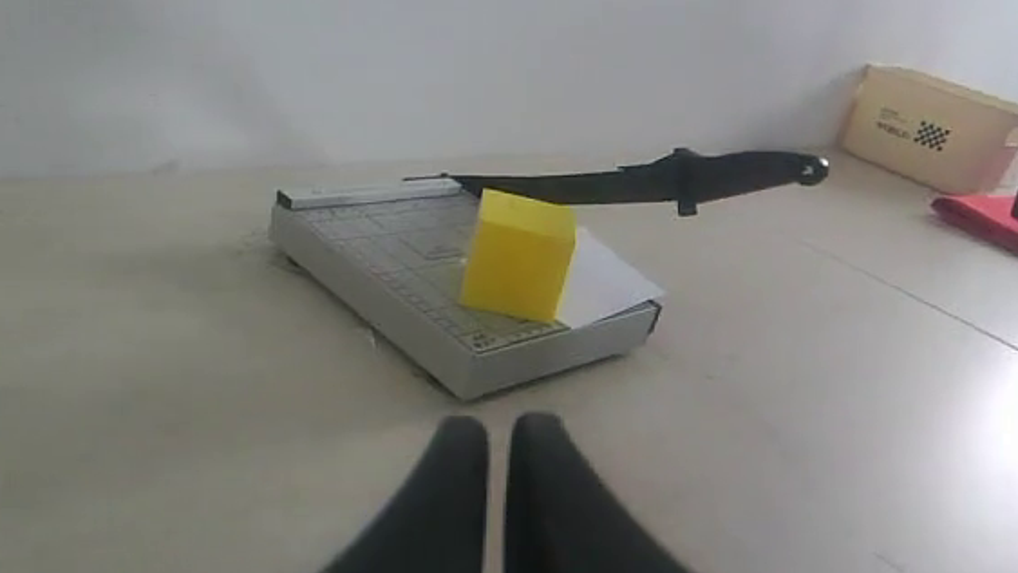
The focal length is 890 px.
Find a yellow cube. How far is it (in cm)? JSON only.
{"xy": [516, 255], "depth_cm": 53.5}
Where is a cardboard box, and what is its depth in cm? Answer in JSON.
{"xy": [939, 123], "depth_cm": 132.2}
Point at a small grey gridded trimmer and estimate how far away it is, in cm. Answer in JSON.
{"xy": [386, 250], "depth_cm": 59.7}
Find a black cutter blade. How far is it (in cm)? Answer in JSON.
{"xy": [657, 179], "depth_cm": 60.6}
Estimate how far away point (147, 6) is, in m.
0.655
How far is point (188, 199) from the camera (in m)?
0.683
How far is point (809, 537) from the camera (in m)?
0.470
